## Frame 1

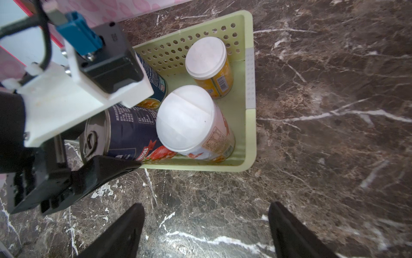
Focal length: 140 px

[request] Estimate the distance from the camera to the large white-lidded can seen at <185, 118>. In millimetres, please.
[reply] 144 mm
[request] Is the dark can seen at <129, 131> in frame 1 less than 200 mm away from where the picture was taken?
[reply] yes
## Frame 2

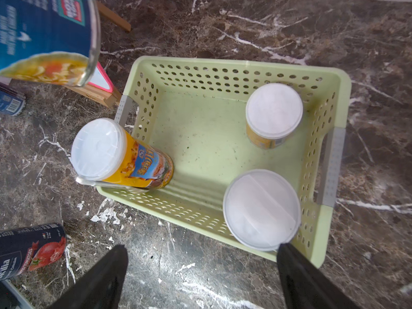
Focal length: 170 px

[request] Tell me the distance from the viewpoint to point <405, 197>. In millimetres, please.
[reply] 236 mm
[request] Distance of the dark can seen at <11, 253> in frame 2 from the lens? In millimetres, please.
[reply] 259 mm
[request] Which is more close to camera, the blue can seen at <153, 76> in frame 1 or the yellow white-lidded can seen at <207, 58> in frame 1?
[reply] the yellow white-lidded can
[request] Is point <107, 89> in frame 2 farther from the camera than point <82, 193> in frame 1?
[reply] yes
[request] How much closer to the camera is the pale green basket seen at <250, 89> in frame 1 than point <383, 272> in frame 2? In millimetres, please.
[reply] 59 mm
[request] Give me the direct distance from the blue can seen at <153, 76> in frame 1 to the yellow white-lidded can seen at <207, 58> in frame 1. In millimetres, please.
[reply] 128 mm
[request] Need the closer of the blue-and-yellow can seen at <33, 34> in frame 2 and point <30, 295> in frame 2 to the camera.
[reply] the blue-and-yellow can seen at <33, 34> in frame 2
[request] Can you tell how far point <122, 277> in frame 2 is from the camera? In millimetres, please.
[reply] 90 mm
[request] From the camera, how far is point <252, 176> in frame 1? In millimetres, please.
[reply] 221 mm
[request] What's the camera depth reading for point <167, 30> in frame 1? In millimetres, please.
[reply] 395 mm
